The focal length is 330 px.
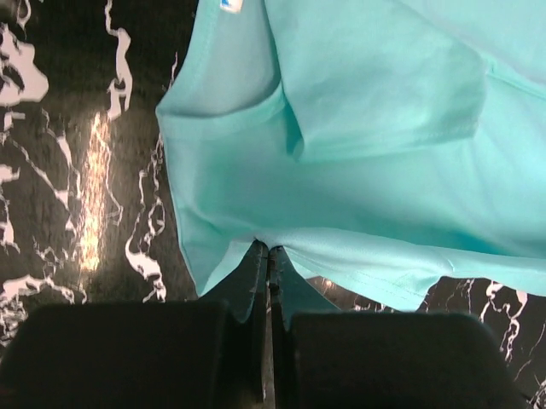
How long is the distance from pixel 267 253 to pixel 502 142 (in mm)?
256

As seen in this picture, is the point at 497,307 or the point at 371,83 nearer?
the point at 371,83

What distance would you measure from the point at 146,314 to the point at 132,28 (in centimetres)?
21.5

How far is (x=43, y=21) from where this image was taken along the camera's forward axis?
0.186 metres

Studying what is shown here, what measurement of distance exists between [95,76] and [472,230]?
0.311m

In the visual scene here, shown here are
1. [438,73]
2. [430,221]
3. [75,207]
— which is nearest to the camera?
[75,207]

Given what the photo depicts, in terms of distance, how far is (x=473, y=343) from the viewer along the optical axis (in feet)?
0.105

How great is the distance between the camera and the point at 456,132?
25.5cm

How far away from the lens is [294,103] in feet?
0.740

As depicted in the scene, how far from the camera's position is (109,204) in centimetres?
22.4

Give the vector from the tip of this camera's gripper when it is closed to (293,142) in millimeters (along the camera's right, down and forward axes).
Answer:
(15, -65, 86)

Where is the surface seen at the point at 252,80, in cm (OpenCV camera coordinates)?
(-1.4, -8.4, 21.9)

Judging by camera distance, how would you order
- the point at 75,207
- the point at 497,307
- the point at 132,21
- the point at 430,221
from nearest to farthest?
the point at 132,21
the point at 75,207
the point at 430,221
the point at 497,307

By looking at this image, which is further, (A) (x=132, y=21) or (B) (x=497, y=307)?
(B) (x=497, y=307)

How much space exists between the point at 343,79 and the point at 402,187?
9.6 cm

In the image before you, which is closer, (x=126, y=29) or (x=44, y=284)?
(x=126, y=29)

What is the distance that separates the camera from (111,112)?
0.682 ft

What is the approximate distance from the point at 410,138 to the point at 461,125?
4.3 cm

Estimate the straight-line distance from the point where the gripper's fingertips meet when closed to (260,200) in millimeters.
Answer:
92

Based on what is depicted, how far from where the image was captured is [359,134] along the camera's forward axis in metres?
0.237

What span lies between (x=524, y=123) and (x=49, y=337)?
0.350 metres

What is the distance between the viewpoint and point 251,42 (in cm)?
21.3

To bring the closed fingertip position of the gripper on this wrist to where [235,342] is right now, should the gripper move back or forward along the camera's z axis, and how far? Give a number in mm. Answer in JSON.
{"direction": "back", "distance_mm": 103}

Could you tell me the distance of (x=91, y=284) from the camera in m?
0.237

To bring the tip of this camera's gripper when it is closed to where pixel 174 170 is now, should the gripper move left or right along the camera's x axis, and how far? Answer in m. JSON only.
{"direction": "left", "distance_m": 0.065}

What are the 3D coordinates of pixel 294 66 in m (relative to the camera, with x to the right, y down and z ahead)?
(0.013, -0.094, 0.219)

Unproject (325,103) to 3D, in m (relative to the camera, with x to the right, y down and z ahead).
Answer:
(0.035, -0.071, 0.227)
